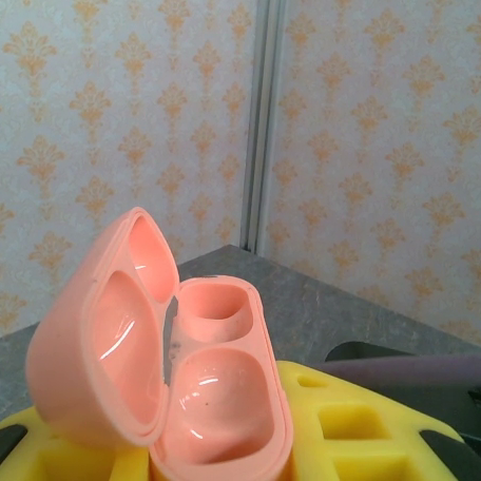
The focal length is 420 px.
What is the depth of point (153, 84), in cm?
59.7
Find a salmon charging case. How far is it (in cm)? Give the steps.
Position in the image: (217, 423)
Endpoints: (60, 295), (290, 450)
Span in pixels = sqrt((290 - 60)^2 + (450 - 295)^2) = 277 px
True span: about 4.0 cm
Distance = focal length * true span / span in pixels = 420 * 4.0 / 277 = 6.1 cm
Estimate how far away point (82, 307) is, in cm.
5.7
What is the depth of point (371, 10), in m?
0.61
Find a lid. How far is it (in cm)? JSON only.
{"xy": [98, 388], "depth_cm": 5.2}
